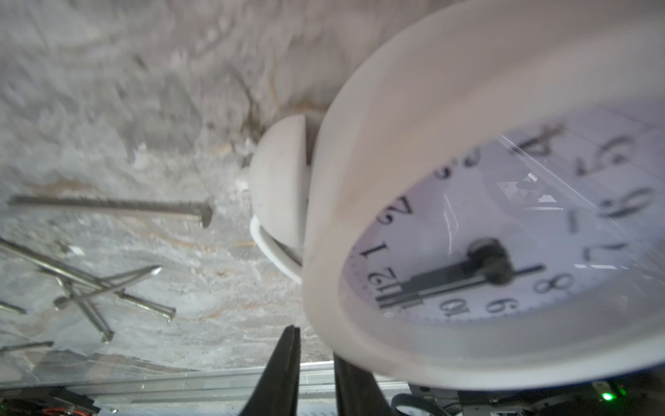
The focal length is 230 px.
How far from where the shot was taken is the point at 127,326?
0.538ft

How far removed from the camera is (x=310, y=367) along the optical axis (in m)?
0.18

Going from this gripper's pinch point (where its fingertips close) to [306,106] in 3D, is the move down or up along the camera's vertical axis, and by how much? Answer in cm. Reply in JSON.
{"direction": "up", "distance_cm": 7.8}

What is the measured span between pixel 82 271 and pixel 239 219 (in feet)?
0.35

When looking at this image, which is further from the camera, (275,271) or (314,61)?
(275,271)

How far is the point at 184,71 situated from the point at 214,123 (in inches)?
0.58

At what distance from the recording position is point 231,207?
0.307 feet

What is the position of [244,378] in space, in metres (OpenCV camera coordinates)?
(-0.070, 0.143, 0.208)

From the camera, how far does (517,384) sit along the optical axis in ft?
0.22

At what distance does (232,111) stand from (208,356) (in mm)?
189

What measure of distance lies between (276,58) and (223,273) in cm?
9.7

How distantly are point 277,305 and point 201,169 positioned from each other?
8.2 cm

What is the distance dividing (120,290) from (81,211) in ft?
0.19

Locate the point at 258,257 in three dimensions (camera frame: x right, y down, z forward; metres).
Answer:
(-0.030, 0.022, 0.110)

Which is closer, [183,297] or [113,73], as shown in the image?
[113,73]

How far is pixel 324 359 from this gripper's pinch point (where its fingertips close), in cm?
9.6

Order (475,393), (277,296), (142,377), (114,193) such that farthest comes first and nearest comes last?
(142,377) → (475,393) → (277,296) → (114,193)

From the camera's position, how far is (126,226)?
105 millimetres

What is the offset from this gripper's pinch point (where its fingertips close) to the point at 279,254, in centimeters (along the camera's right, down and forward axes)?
(-1.9, -3.1, 0.4)

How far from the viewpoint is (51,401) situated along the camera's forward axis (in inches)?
11.25

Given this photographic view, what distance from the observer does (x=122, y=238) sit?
0.11 m

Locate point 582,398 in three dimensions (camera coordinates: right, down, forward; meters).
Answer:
(0.139, 0.096, 0.125)

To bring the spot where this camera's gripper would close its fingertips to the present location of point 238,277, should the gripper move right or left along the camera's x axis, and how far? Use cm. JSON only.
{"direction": "left", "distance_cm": 4.4}

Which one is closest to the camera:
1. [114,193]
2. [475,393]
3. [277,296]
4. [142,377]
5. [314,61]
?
[314,61]

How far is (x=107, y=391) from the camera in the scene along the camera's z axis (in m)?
0.27

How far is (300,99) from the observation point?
0.224 feet

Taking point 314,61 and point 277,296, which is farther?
point 277,296
